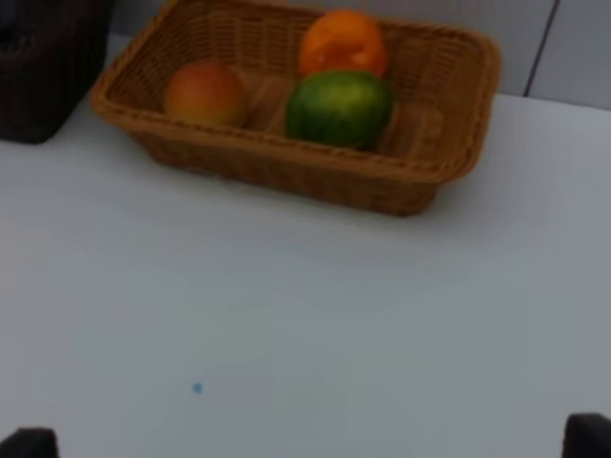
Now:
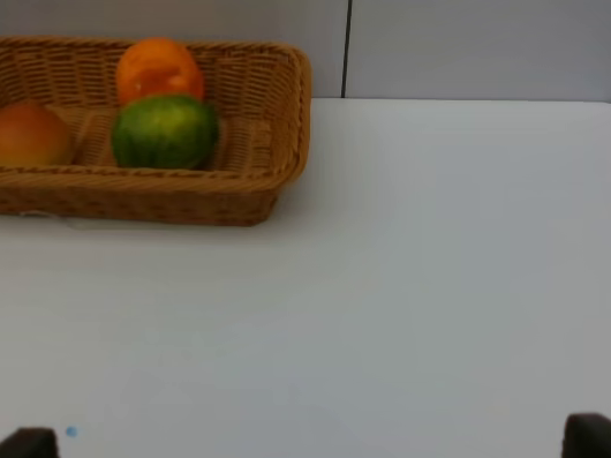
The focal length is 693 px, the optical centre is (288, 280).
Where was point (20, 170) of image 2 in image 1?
[196, 126]
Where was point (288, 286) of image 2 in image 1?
[432, 285]
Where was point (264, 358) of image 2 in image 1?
[395, 353]
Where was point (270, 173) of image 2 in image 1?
[437, 167]
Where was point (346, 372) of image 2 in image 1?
[477, 386]
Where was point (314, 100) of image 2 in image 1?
[497, 96]
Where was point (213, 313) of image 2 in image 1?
[352, 297]
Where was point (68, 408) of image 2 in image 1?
[200, 361]
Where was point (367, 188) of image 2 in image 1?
[536, 197]
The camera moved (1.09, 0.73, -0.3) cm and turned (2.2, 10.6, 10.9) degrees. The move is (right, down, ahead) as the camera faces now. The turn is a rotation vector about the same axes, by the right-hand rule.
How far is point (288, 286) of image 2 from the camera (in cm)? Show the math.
In image 1: (432, 285)
Lens distortion: small
With the camera's turn undone = (432, 285) rotated by (-2.2, -10.6, -10.9) degrees = (303, 296)
Disparity in x = 303 - 288 = 15 px
Pixels from centre = 303 - 288 = 15 px
Depth = (focal length * move right - pixels from centre * move ahead) / disparity = (693 * 1.09 - 15 * (-0.3)) / 15 = (755.37 - (-4.5)) / 15 = 759.87 / 15 = 50.7 cm
